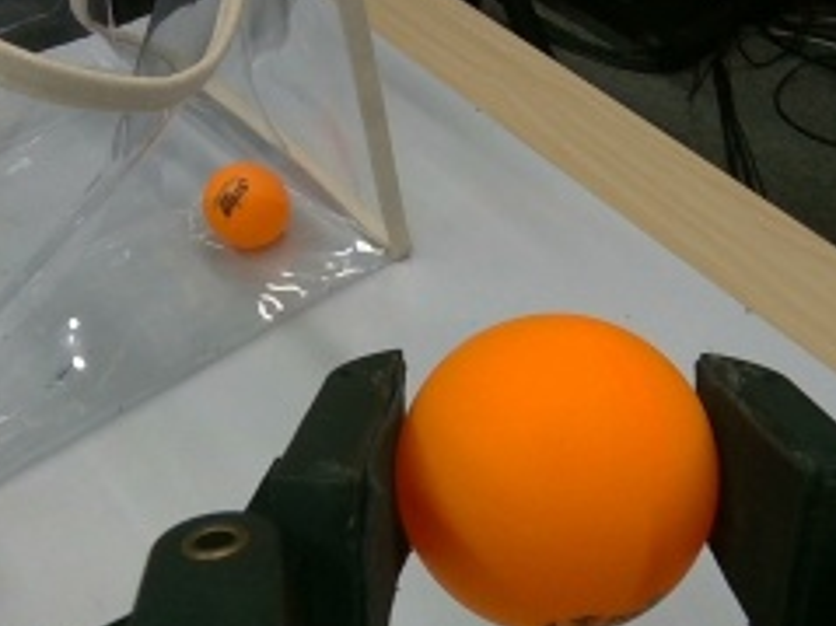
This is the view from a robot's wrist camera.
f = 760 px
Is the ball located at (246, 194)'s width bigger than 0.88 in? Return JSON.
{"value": true}

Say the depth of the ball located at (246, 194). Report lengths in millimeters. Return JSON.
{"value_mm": 345}

